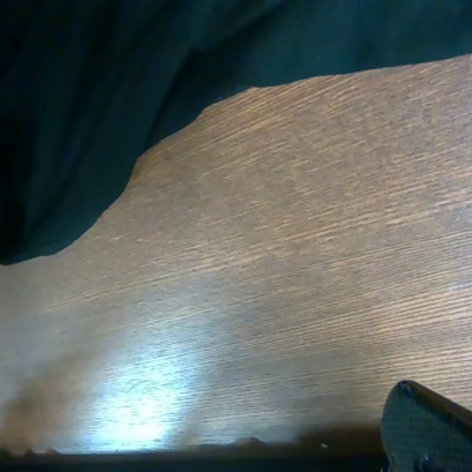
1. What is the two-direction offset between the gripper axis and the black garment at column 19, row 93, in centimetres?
left: 12.0, up: 3.7
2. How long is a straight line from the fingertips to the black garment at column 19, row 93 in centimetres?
28.9
